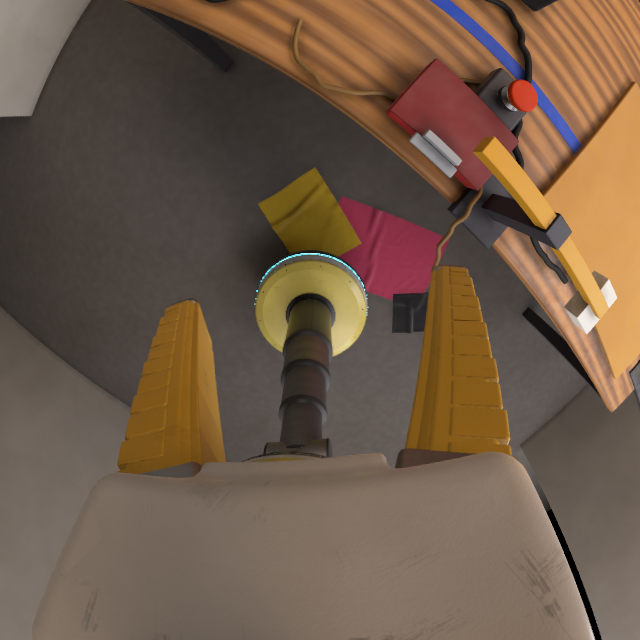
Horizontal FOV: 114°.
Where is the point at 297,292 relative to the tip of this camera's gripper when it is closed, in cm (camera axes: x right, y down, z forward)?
(-8.4, -9.7, 105.6)

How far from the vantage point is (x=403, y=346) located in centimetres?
165.3

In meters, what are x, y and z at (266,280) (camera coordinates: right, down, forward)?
(-0.205, -0.151, 1.214)

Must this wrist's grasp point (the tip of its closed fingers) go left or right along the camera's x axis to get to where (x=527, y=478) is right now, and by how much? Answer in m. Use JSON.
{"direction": "right", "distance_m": 0.036}

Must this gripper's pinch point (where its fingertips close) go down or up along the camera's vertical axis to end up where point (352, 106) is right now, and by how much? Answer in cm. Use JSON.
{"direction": "up", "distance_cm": 38.2}

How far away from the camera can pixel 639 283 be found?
2.005ft

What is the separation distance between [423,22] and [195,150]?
1103 millimetres

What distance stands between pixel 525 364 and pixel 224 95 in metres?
2.182

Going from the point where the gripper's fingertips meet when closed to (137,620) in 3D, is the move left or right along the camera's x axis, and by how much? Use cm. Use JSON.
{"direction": "left", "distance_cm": 2.2}

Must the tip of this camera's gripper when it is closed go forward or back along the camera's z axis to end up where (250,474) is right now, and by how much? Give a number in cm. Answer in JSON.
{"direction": "back", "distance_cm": 11.4}

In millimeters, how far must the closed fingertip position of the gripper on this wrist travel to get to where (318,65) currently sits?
540

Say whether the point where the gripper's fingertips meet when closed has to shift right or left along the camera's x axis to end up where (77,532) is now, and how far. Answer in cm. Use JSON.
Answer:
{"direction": "left", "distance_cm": 4.1}

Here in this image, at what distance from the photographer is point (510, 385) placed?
5.882 feet

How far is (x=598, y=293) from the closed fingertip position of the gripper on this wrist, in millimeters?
540

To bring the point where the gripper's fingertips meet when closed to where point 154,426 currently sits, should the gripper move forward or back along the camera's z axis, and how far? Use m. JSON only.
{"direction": "back", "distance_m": 0.092}

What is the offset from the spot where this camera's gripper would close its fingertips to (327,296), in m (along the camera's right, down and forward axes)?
(0.031, -0.082, 1.063)

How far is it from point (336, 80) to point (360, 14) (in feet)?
0.512

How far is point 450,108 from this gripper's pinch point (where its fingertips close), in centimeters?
50.7

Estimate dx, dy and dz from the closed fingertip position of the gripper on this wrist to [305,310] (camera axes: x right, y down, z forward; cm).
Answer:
(-4.9, -2.5, 96.4)

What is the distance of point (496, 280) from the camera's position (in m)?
1.467
